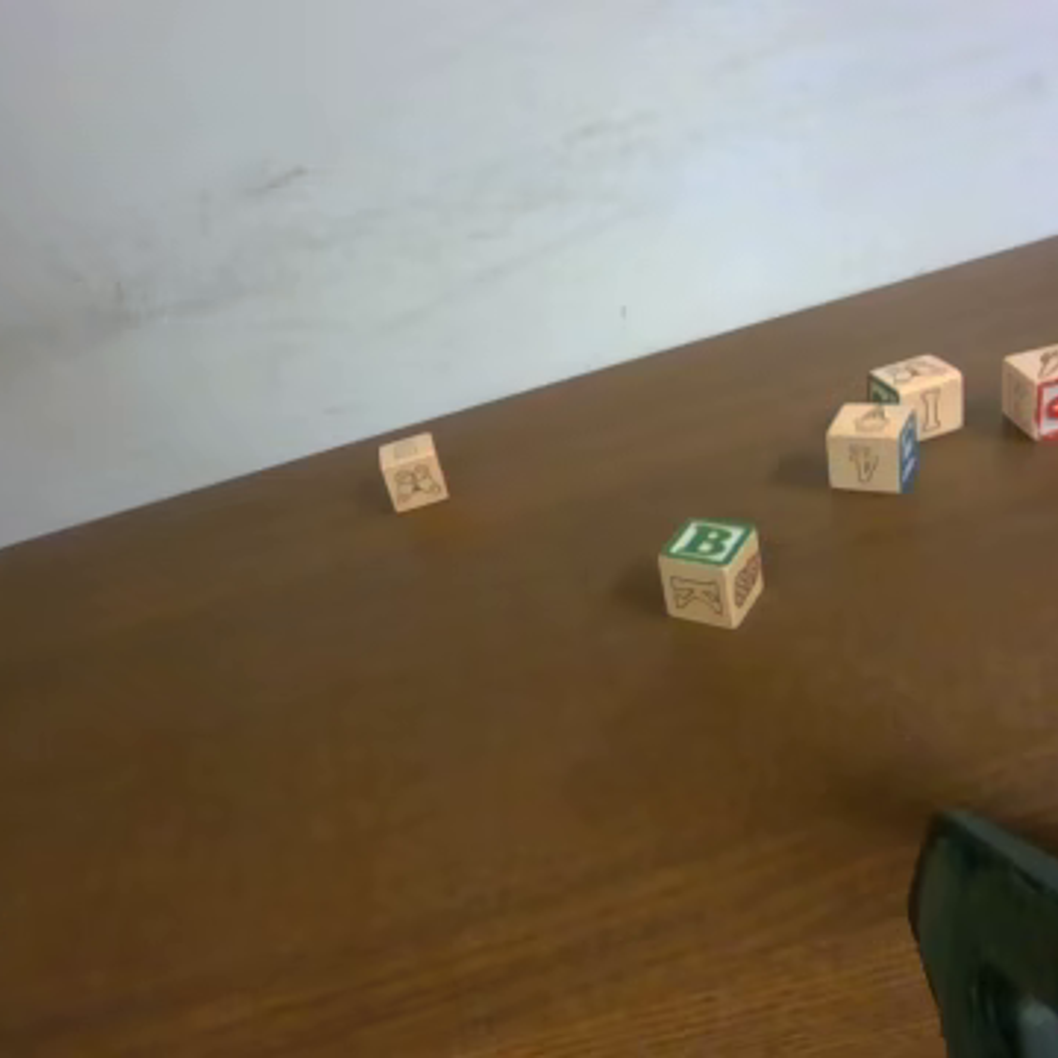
Input: How far is the butterfly block at (715, 553) from where the picture was taken?
Output: 37.3 cm
Input: What's the butterfly block at (715, 553)'s width?
Output: 4.1 cm
